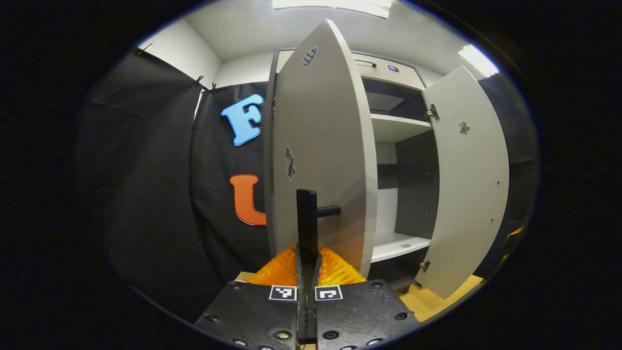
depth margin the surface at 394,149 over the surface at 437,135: 11.2 inches
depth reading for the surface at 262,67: 36.0 inches
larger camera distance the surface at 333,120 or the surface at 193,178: The surface at 193,178
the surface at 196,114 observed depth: 26.7 inches
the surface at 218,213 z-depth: 27.4 inches
